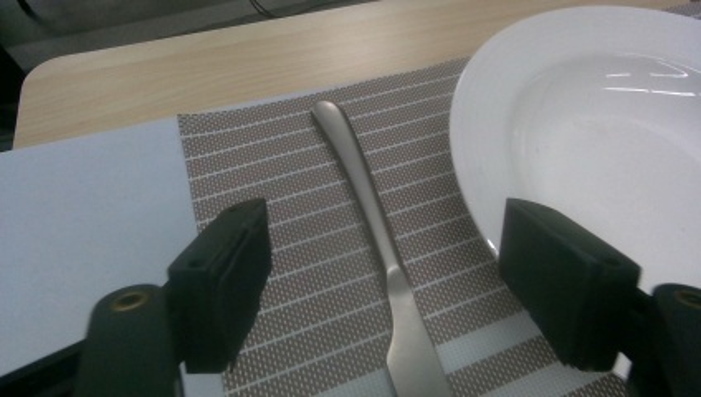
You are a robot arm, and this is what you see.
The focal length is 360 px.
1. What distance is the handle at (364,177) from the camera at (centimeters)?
18.2 cm
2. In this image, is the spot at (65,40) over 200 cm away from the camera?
no
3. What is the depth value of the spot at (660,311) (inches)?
2.5 in
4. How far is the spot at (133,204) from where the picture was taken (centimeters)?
17.1 cm
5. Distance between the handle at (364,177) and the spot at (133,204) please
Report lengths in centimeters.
11.3 cm
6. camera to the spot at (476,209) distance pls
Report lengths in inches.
5.5 in
